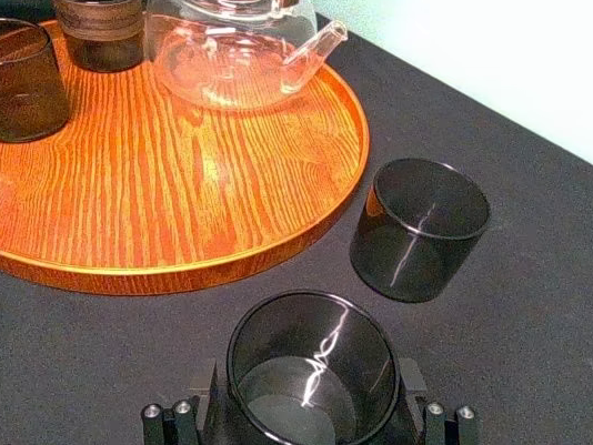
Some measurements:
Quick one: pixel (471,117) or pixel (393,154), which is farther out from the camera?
pixel (471,117)

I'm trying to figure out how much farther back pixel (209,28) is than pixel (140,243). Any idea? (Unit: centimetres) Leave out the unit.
6.5

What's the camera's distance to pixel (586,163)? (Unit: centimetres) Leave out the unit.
39.0

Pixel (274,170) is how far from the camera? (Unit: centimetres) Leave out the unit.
32.2

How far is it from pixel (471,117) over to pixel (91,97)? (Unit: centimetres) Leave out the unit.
34.0

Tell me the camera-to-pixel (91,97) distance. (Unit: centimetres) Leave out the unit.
35.9

